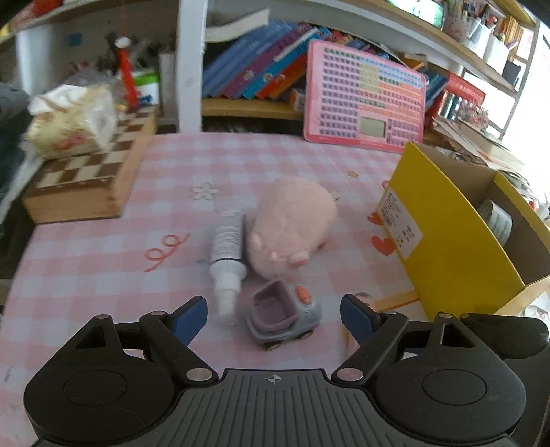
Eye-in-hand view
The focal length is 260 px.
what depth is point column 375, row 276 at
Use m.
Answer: I'd say 0.269 m.
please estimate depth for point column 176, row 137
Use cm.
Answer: Maybe 42.1 cm.
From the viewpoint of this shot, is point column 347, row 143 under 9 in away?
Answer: no
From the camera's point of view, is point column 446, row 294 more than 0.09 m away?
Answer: yes
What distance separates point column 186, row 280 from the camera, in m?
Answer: Estimated at 0.232 m.
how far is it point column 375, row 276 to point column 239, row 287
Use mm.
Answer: Roughly 154 mm.
